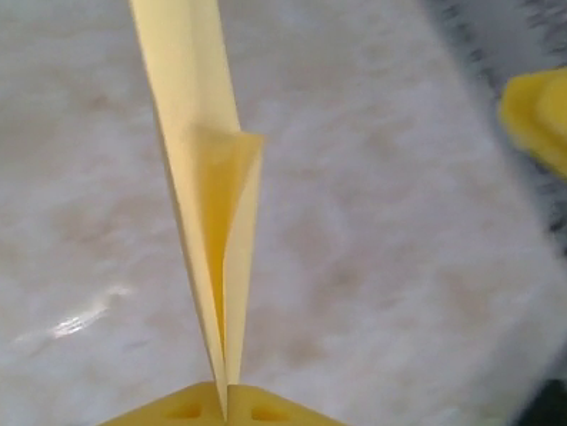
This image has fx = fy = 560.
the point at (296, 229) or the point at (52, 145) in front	The point at (52, 145).
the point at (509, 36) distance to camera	64.6 centimetres.
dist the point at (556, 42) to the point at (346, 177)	33.2 centimetres.
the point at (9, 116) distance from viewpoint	30.8 centimetres.
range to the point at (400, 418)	41.8 centimetres.
